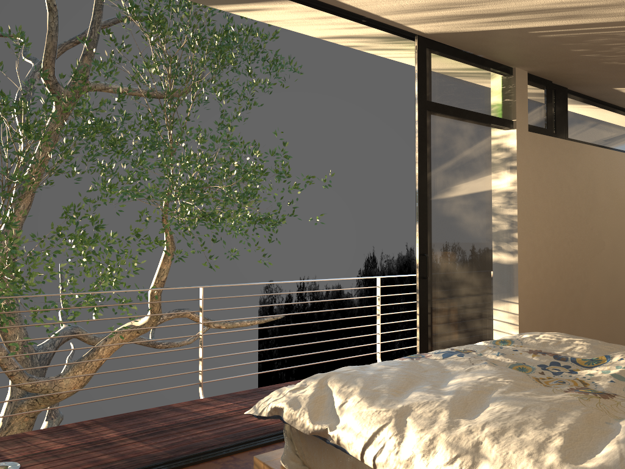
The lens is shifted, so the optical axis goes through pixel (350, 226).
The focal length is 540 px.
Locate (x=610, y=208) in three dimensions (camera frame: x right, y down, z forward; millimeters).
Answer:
(2529, -174, 5239)

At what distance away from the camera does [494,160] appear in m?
4.16

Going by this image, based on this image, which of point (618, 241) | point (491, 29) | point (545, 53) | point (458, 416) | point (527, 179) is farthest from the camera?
point (618, 241)

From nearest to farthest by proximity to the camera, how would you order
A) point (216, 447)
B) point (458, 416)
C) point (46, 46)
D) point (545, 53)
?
point (458, 416) < point (216, 447) < point (545, 53) < point (46, 46)

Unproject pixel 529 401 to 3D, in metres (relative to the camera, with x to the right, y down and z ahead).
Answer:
(0.52, 0.50, 1.56)

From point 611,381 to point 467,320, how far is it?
2.02m

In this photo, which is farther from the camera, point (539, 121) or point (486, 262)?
point (539, 121)

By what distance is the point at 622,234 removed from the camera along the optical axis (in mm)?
5375

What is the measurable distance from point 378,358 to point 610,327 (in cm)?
228

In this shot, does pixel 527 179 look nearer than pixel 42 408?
Yes

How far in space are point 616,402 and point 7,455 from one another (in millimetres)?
2815

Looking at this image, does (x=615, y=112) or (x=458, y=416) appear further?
(x=615, y=112)

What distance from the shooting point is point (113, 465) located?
8.46 feet

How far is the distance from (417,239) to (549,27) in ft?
4.99

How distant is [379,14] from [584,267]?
303cm

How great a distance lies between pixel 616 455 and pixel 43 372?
11.3 metres

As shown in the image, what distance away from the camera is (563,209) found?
4700mm

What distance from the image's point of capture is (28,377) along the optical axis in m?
8.67

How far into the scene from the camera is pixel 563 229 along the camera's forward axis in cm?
469

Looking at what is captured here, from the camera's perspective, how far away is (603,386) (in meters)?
1.86

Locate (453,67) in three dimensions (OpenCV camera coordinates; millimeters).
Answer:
(743, -1145, 3888)

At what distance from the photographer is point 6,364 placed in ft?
27.3

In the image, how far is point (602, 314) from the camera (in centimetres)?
508
